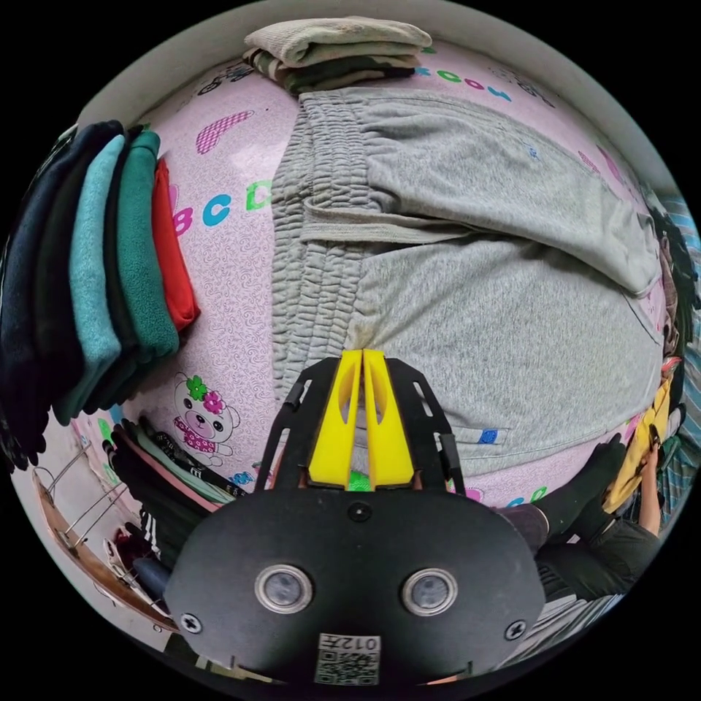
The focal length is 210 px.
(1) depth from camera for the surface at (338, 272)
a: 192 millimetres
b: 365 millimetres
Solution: a
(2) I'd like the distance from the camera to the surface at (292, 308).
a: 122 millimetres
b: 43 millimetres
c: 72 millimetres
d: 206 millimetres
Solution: d
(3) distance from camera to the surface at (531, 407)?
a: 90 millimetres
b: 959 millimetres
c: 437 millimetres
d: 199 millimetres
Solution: d
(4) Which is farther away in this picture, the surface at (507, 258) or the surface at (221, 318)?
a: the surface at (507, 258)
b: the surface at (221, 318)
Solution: b
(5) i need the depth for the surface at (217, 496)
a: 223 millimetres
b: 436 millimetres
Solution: a
